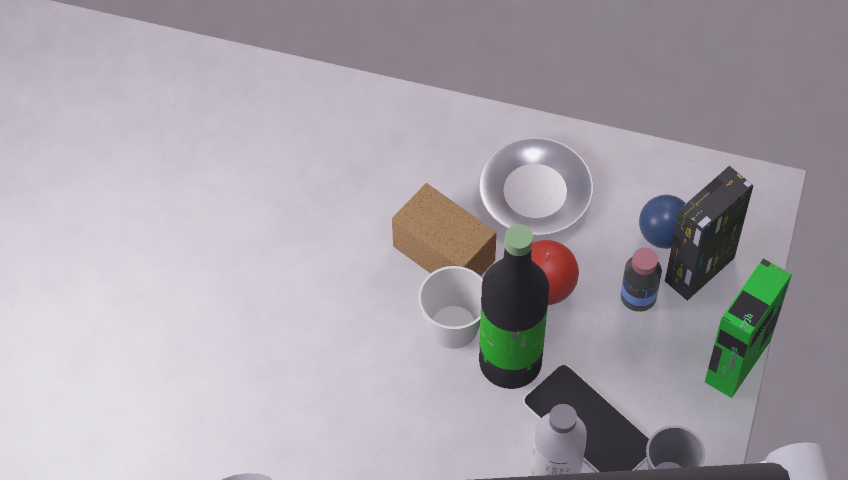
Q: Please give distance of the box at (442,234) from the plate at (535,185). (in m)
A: 0.17
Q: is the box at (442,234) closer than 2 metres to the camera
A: no
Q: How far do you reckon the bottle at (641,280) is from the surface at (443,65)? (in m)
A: 1.33
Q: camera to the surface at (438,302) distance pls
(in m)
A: 2.41
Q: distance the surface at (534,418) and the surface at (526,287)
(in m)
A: 0.23
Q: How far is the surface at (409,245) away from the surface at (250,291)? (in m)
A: 0.20
